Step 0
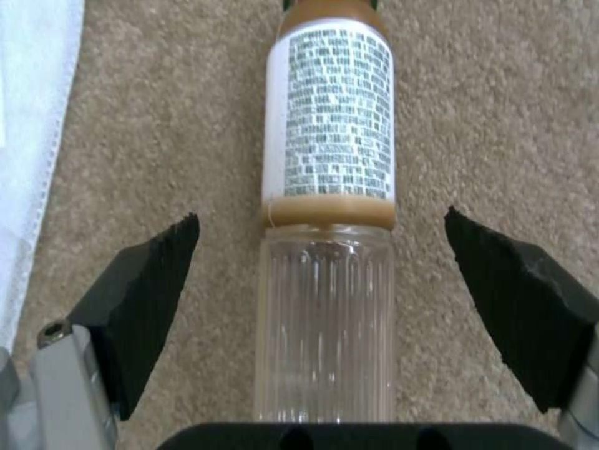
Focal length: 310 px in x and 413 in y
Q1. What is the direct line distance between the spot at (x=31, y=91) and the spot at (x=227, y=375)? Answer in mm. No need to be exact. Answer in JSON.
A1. {"estimate_mm": 169}

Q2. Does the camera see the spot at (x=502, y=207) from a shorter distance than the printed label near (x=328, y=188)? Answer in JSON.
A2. {"estimate": false}

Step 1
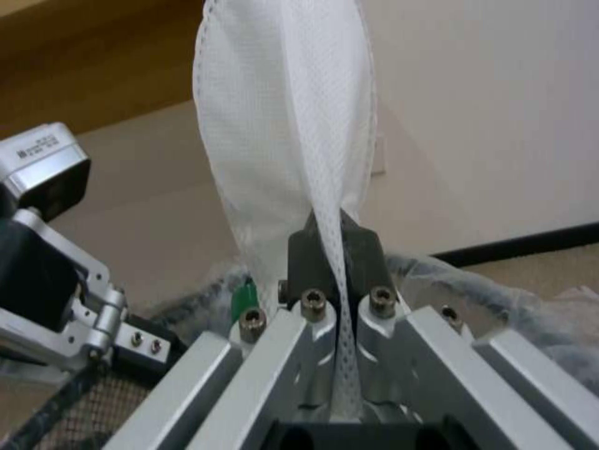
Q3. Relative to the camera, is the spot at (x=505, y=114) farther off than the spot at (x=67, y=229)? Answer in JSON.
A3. {"estimate": false}

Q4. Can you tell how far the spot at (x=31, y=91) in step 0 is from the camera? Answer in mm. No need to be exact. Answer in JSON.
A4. {"estimate_mm": 176}

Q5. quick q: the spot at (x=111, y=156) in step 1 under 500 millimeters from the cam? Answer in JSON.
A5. {"estimate": false}

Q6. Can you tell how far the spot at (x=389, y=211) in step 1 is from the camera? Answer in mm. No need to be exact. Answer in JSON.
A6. {"estimate_mm": 986}

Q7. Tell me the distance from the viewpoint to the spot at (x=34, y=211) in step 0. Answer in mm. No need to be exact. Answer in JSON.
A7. {"estimate_mm": 180}

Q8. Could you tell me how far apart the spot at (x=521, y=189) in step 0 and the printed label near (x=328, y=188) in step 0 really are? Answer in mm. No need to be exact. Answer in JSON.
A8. {"estimate_mm": 128}

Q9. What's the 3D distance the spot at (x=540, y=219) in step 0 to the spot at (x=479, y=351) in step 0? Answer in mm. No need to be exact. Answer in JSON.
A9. {"estimate_mm": 67}

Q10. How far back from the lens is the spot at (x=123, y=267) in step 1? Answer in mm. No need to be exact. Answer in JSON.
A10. {"estimate_mm": 1129}

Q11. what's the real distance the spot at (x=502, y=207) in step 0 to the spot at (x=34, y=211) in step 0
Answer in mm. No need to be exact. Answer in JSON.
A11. {"estimate_mm": 277}

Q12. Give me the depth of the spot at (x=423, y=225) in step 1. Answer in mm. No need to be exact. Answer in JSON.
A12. {"estimate_mm": 980}

